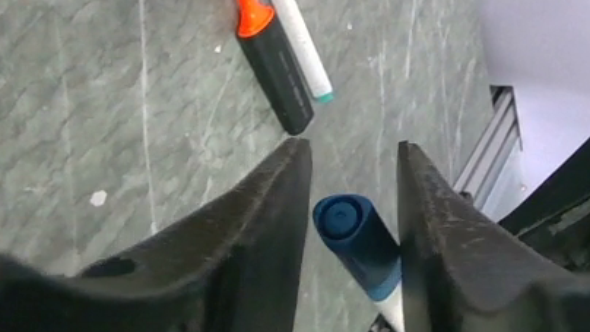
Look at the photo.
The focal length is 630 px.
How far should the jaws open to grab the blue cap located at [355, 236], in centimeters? 1.1 centimetres
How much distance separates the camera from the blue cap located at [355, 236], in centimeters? 12.3 centimetres
